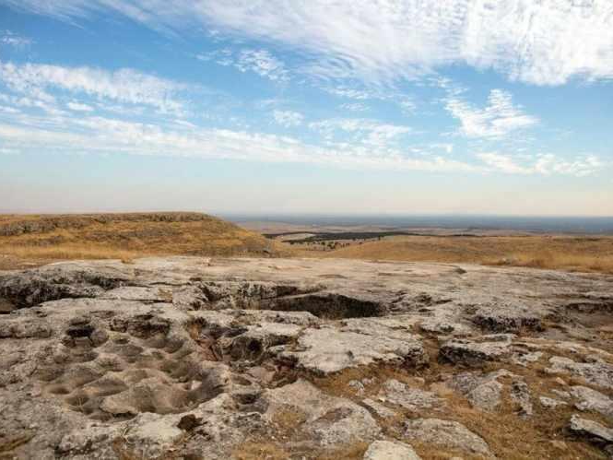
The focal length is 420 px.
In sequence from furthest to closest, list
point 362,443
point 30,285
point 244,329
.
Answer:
point 30,285
point 244,329
point 362,443

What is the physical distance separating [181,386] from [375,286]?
24.0 ft

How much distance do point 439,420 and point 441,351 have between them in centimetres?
257

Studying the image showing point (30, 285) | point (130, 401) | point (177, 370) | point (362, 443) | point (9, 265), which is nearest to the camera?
point (362, 443)

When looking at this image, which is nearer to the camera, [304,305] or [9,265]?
[304,305]

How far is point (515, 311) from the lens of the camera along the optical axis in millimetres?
9632

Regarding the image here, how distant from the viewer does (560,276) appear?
14699mm

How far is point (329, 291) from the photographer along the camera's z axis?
1138 cm

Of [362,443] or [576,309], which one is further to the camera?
[576,309]

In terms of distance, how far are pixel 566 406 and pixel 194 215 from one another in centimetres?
4225

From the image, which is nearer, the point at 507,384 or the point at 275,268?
the point at 507,384

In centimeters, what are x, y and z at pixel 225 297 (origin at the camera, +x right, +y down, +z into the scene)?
(-218, 181, 1110)

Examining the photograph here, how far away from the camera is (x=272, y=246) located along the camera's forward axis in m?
39.8

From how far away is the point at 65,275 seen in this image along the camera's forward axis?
1077cm

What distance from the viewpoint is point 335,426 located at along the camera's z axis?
487cm

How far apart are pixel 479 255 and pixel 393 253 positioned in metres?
7.77

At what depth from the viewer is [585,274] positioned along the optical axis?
50.5ft

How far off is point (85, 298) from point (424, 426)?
8.14m

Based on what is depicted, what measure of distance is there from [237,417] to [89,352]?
346 centimetres

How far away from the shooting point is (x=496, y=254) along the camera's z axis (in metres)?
39.2

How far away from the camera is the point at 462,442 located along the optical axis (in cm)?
458

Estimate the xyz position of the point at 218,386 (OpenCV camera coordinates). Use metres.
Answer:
(-1.24, 2.22, 5.85)

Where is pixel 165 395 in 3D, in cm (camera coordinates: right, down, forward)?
(-198, 232, 578)
